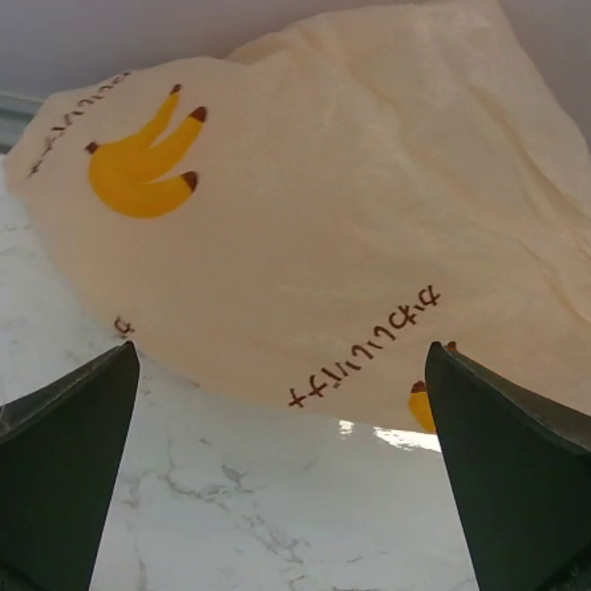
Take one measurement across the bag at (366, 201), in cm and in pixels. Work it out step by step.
Actual size ≈ 16.1 cm
Opposite edges: (350, 418), (381, 6)
Size in the image = √((381 − 350)² + (418 − 6)²) = 413 px
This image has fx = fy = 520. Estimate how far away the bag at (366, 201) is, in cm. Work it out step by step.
Distance = focal length × actual size / size in the image = 520 × 16.1 / 413 = 20.3 cm
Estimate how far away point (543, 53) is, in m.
0.216
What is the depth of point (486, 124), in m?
0.191
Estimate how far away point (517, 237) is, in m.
0.209
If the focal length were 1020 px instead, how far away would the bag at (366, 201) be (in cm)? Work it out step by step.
Distance = focal length × actual size / size in the image = 1020 × 16.1 / 413 = 39.8 cm
